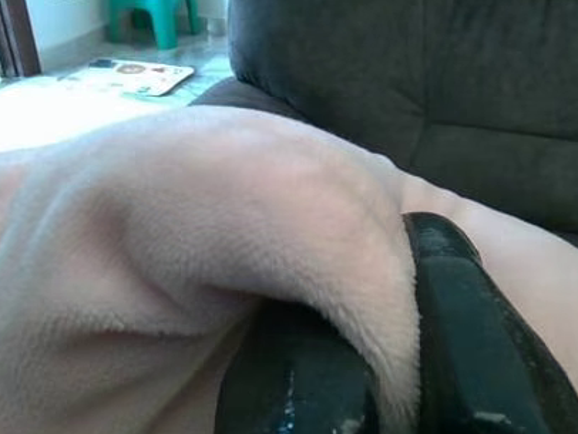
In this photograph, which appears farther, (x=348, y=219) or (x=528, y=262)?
(x=528, y=262)

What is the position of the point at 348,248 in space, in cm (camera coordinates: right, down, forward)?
(0.6, 0.3, 6.2)

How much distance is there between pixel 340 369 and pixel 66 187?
0.143ft

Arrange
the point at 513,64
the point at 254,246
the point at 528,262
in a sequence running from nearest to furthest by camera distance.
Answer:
the point at 254,246, the point at 528,262, the point at 513,64

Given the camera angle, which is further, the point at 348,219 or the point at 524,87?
the point at 524,87

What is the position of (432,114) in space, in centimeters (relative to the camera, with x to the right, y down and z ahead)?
(19.8, -14.2, 80.6)

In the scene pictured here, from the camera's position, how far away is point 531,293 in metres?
0.091

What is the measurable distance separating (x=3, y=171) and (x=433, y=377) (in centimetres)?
9.0

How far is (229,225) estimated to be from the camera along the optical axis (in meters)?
0.062

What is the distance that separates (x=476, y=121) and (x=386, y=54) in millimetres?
154

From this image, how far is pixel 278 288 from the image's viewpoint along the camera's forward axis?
0.061 m

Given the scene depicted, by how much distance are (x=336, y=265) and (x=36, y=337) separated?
4.0cm

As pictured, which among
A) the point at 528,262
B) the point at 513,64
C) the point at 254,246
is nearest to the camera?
the point at 254,246

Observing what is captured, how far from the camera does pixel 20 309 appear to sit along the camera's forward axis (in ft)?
0.235

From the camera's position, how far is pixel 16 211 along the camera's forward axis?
84 mm

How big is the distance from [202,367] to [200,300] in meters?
0.013

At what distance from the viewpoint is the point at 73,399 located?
7.4cm

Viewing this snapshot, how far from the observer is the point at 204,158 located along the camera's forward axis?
0.222 feet

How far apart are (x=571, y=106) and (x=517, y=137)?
76mm

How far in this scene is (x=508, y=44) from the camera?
30.35 inches

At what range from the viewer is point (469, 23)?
779mm

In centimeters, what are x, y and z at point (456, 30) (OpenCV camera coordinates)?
(22.4, -24.9, 78.3)

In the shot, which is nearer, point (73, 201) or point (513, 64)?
point (73, 201)
